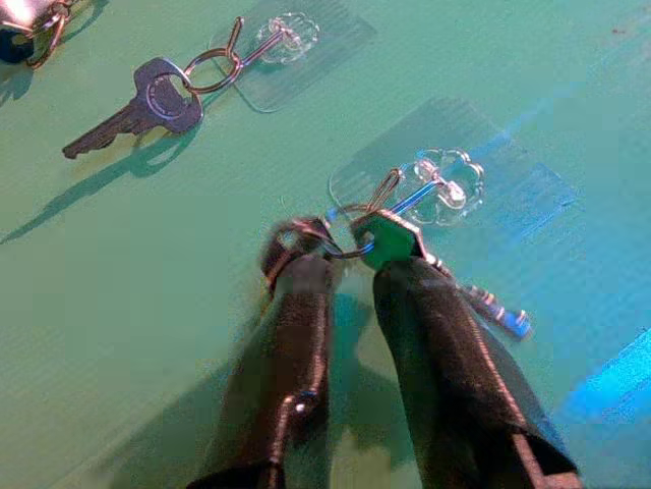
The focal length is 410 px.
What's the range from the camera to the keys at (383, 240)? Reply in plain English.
Looks like 0.111 metres.
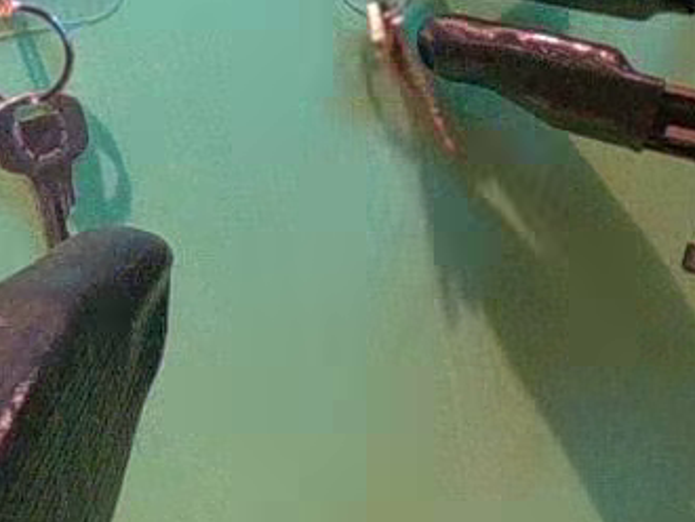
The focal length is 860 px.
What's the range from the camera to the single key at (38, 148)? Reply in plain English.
Looks like 0.195 metres.
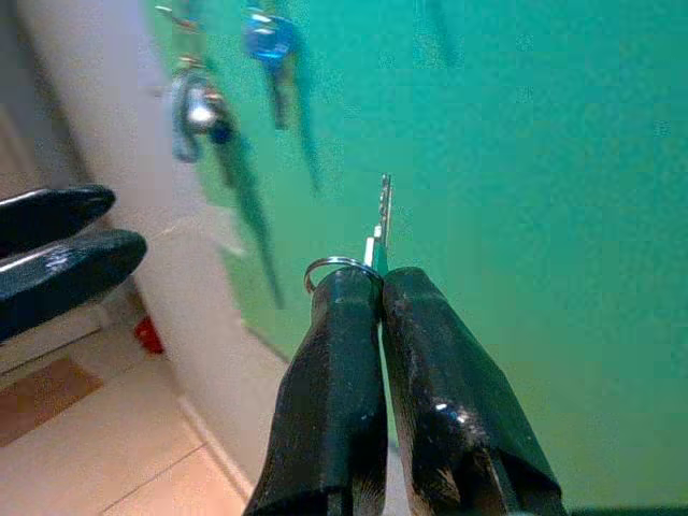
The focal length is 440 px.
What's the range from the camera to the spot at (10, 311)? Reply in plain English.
Looks like 0.147 metres.
